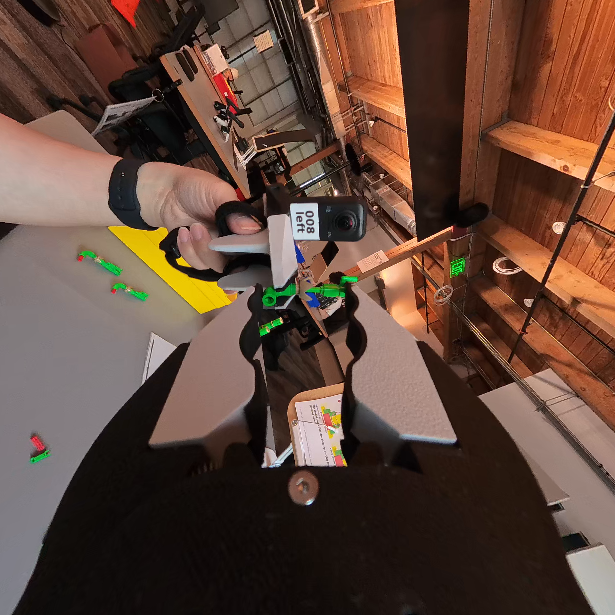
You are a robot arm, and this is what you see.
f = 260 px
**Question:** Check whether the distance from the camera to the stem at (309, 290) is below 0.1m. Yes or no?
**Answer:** no

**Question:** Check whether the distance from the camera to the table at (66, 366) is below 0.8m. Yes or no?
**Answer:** yes

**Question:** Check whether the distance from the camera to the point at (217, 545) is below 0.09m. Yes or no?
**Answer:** yes

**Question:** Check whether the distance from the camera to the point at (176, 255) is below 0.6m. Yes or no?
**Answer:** yes

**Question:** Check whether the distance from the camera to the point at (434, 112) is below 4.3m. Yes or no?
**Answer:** yes

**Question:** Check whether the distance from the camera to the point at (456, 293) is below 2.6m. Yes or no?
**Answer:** no

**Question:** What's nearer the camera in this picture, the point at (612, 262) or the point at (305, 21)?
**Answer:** the point at (612, 262)

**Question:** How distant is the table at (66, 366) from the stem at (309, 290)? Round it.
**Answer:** 0.3m

